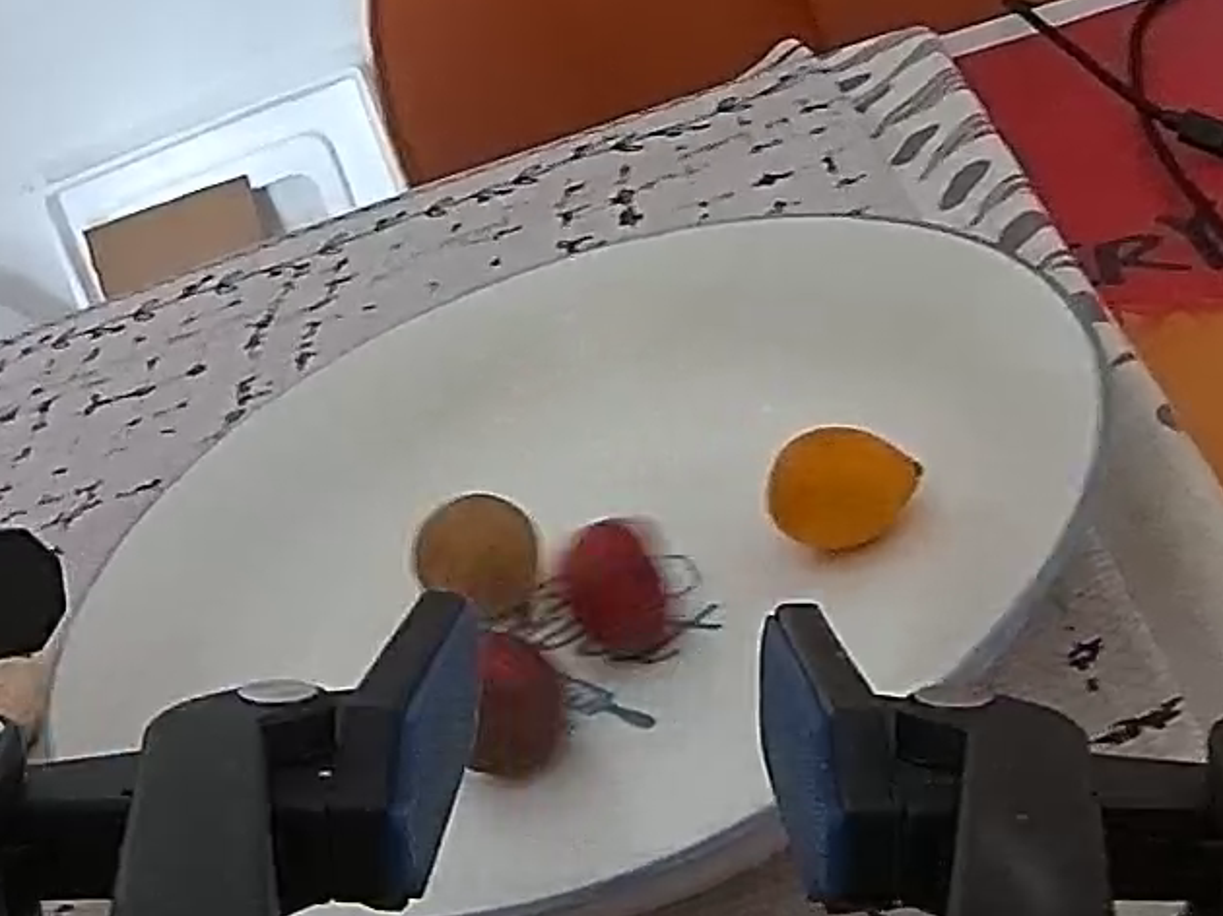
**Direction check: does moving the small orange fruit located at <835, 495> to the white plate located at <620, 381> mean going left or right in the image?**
left

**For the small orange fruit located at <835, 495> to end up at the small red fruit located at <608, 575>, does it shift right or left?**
left

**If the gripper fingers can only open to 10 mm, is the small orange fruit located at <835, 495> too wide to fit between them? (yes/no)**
yes

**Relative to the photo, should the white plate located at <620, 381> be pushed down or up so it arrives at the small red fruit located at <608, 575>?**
down

